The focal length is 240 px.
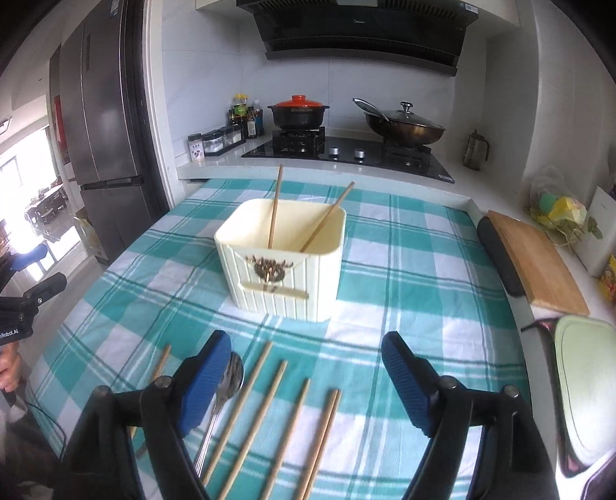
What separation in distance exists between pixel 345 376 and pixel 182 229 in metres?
0.50

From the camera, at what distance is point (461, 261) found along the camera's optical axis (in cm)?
43.9

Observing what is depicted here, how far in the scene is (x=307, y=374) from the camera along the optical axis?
27.1 centimetres

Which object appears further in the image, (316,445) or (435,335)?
(435,335)

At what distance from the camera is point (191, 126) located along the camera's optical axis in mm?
814

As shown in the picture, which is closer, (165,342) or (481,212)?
(165,342)

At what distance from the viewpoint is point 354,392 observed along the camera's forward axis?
250 millimetres

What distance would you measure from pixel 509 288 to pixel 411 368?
41.5 cm

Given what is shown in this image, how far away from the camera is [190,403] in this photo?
6.5cm

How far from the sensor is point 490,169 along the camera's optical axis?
30.67 inches

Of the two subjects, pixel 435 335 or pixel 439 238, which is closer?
pixel 435 335

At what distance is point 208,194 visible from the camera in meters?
0.70

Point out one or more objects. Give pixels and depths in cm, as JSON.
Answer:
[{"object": "spoon", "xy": [221, 395], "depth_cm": 23.6}, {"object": "cream holder", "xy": [286, 263], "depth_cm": 27.4}, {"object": "bench", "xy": [407, 247], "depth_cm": 47.6}, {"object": "upright chopstick", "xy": [275, 208], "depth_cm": 36.7}, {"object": "leaning chopstick", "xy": [326, 217], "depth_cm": 35.1}]

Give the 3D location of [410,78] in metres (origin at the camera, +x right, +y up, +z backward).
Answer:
(0.483, 0.828, -0.848)

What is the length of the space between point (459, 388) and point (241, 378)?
25.6cm

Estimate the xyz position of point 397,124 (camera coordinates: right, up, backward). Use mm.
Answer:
(297, 425, -685)

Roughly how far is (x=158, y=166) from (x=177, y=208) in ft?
0.87

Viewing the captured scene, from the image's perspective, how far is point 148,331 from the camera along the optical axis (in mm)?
308
